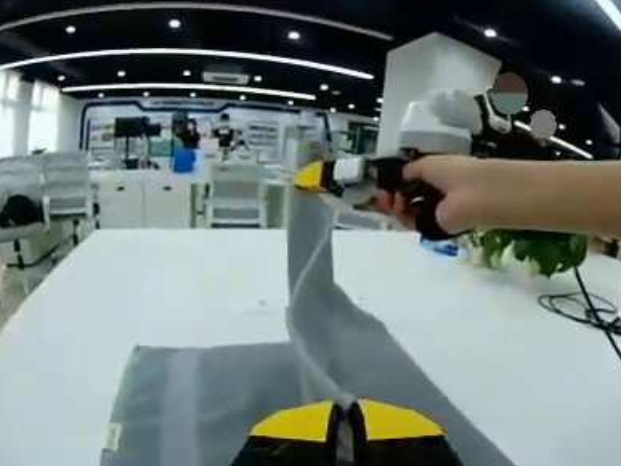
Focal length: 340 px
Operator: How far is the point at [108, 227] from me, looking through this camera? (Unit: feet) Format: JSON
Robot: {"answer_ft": 8.1}
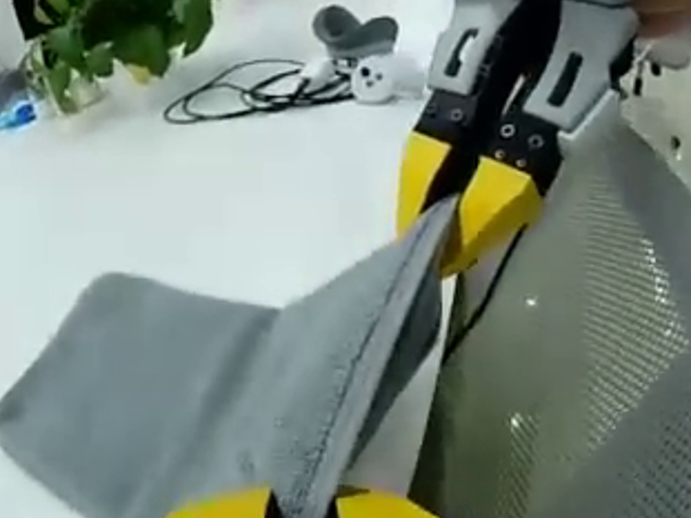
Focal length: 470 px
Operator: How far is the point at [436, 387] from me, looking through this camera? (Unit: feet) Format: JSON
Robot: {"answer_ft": 1.0}
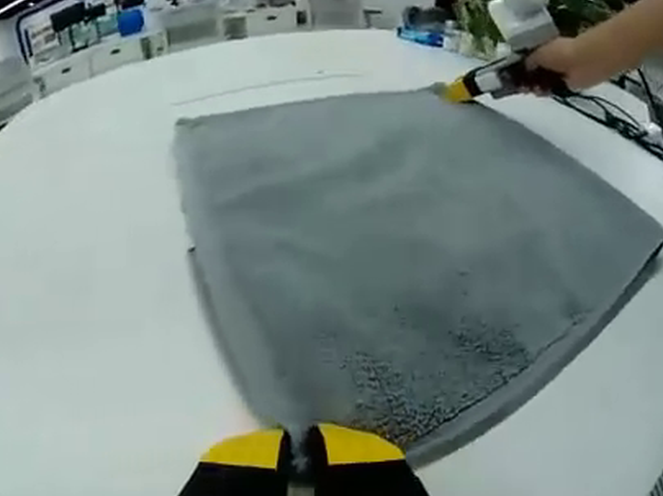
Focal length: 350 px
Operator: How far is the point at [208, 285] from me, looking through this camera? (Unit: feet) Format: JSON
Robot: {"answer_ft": 0.6}
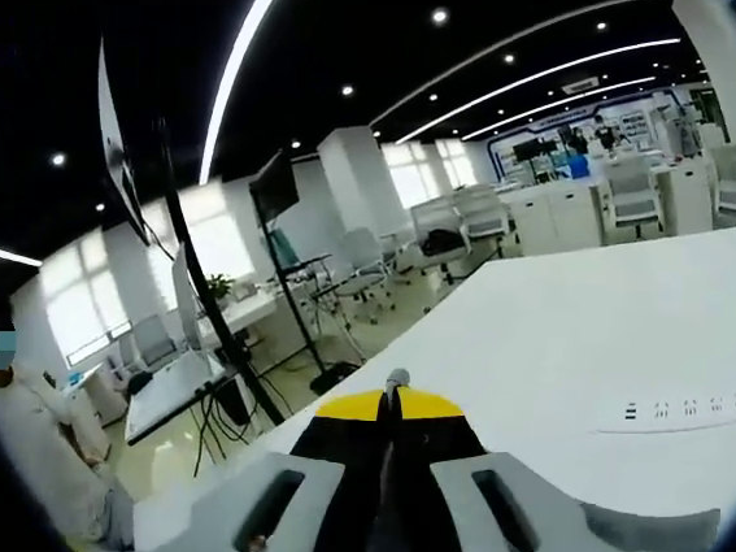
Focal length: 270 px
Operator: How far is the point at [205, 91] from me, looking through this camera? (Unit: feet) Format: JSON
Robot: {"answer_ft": 6.7}
